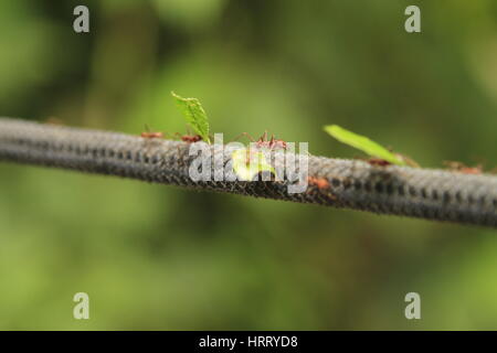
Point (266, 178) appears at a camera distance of 19.8 centimeters.
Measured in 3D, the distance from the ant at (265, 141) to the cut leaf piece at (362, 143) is 3.0 centimeters.
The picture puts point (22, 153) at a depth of 25.4 centimeters.
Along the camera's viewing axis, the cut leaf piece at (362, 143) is 18.5 centimeters out.
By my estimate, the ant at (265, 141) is 20.9 centimeters from the camera.
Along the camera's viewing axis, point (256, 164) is 19.1 centimeters out.
